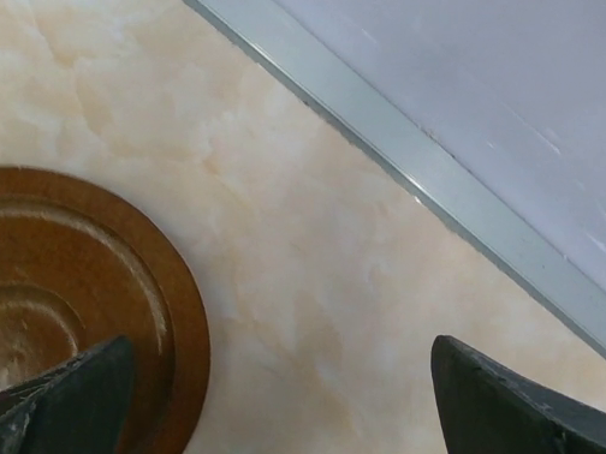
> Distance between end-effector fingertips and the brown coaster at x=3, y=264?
About 0.083 meters.
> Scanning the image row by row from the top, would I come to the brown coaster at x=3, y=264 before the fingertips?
Yes.
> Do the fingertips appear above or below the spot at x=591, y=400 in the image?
Above.
